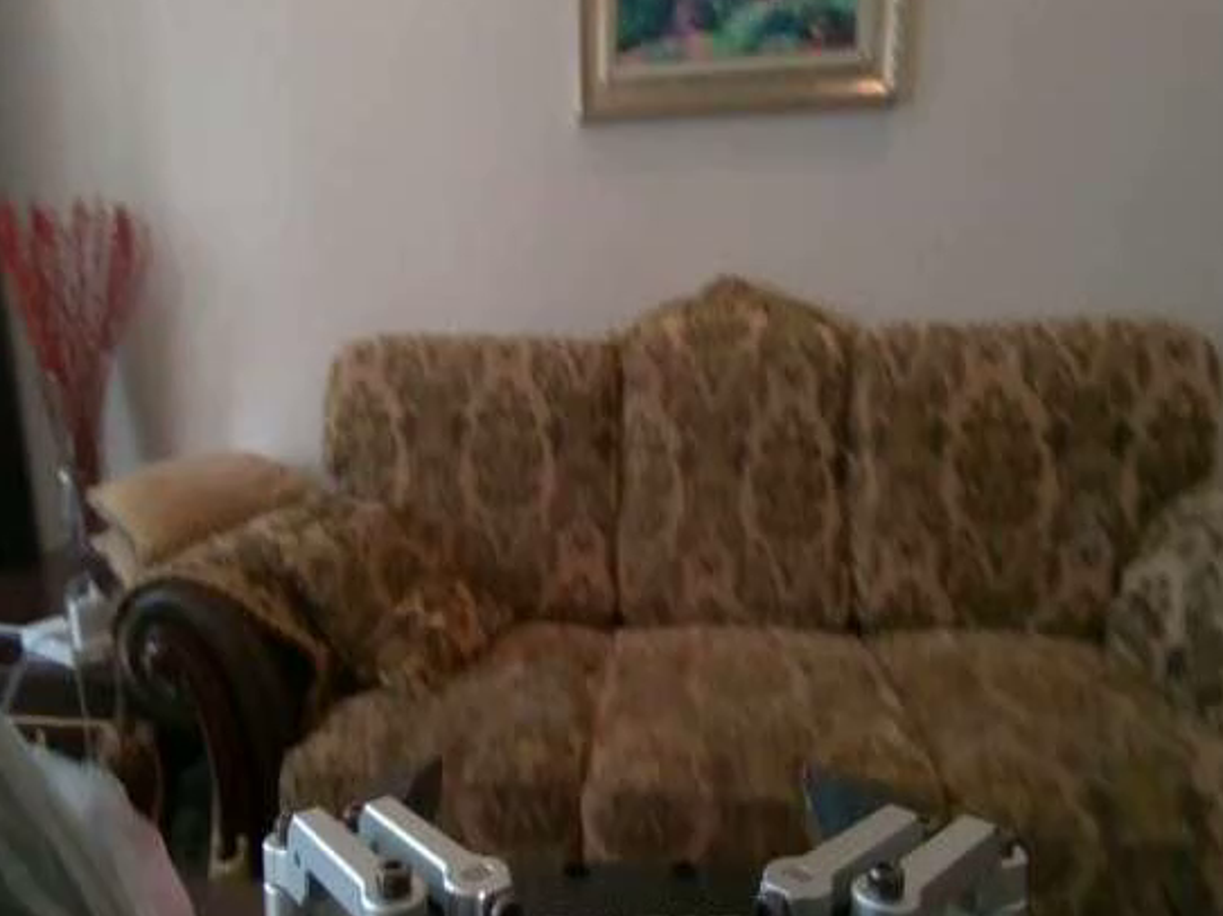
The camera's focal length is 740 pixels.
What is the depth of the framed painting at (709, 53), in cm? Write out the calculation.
Actual size ≈ 79.7 cm
Edges: (583, 53), (903, 53)
Apparent size = 903 - 583 = 320 px
Distance = focal length · actual size / apparent size = 740 · 79.7 / 320 = 184.3 cm
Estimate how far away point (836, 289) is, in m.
1.92
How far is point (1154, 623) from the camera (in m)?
1.45
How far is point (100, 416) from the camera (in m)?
2.12
